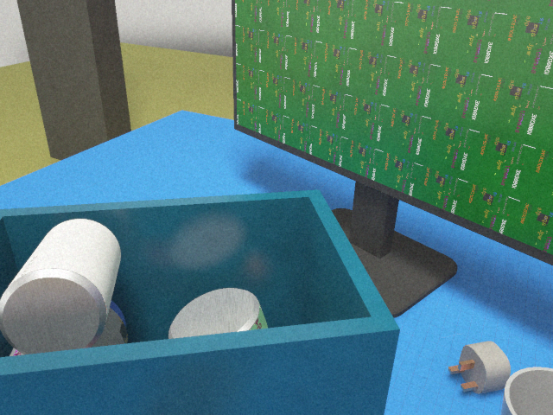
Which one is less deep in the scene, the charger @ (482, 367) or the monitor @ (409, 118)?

charger

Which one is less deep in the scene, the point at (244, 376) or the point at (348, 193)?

point at (244, 376)

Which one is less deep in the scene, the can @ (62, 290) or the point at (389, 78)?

can @ (62, 290)

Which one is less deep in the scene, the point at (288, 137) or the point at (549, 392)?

point at (549, 392)

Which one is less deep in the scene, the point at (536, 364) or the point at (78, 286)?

point at (78, 286)

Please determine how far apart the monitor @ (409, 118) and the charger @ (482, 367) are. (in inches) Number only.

10.6

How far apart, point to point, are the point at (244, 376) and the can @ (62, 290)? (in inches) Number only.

5.0

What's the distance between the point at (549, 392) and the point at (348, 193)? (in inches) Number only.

20.1

